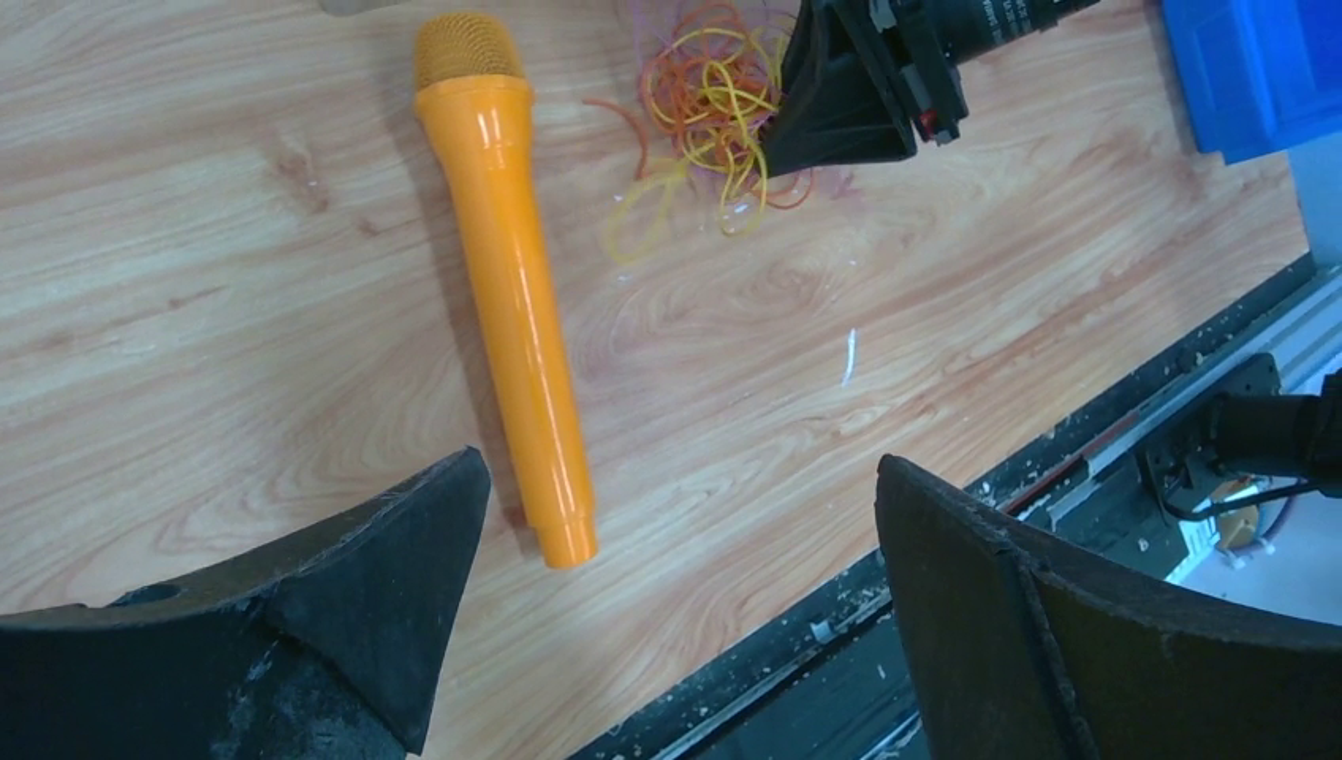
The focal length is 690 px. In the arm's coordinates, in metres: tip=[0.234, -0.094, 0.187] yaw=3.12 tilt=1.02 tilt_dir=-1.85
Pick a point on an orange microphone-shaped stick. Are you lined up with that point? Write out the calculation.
Orange microphone-shaped stick: at (472, 102)
Where the gripper would land if lowered straight down: (530, 451)
Gap right in the image ≈ -0.033 m
Gap up in the image ≈ 0.137 m
Image right, in the arm's axes = (cos(yaw), sin(yaw)) = (cos(3.12), sin(3.12)) = (-1.000, 0.022)
Image up, in the arm's axes = (-sin(yaw), cos(yaw)) = (-0.022, -1.000)
Move = gap right × image right + gap up × image up = -0.033 × (-1.000, 0.022) + 0.137 × (-0.022, -1.000) = (0.030, -0.138) m
New position = tip + move = (0.234, -0.094) + (0.030, -0.138) = (0.264, -0.232) m
Distance to move = √(0.030² + (-0.138)²) = 0.141 m
Lined up (within 0.02 m)? 0.141 ≥ 0.02, so no
